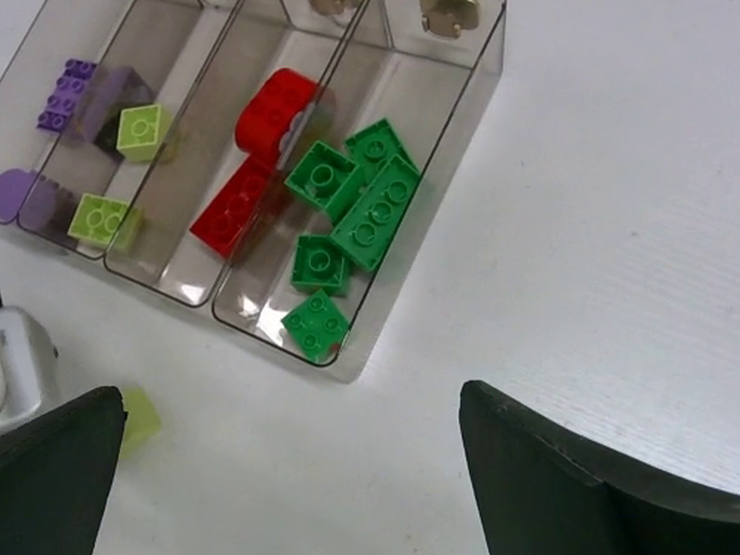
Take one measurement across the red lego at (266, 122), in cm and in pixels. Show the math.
Physical span ≈ 6.0 cm
Edges: (250, 154), (295, 71)
Span in pixels = √((295 − 250)² + (154 − 71)²) = 94 px
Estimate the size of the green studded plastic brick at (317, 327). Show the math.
Physical span ≈ 3.2 cm
Edges: (301, 305), (333, 347)
Span in pixels = √((333 − 301)² + (347 − 305)²) = 53 px
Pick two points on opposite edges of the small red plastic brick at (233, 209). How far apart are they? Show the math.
Physical span ≈ 6.2 cm
Edges: (207, 245), (266, 167)
Span in pixels = √((266 − 207)² + (245 − 167)²) = 98 px
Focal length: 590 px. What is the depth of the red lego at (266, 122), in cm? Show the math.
Distance = focal length × physical span ÷ span in pixels = 590 × 6.0 ÷ 94 = 37.7 cm
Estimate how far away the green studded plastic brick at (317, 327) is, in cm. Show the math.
Distance = focal length × physical span ÷ span in pixels = 590 × 3.2 ÷ 53 = 35.6 cm
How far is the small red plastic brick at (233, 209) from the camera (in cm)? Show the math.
Distance = focal length × physical span ÷ span in pixels = 590 × 6.2 ÷ 98 = 37.3 cm
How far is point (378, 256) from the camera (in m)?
0.34
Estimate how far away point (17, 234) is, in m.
0.45
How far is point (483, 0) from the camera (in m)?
0.32
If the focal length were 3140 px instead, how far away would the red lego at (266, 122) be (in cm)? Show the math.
Distance = focal length × physical span ÷ span in pixels = 3140 × 6.0 ÷ 94 = 200.4 cm
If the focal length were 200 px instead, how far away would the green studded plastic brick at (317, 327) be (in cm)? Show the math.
Distance = focal length × physical span ÷ span in pixels = 200 × 3.2 ÷ 53 = 12.1 cm
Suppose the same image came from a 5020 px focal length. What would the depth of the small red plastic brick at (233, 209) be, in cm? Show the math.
Distance = focal length × physical span ÷ span in pixels = 5020 × 6.2 ÷ 98 = 317.6 cm
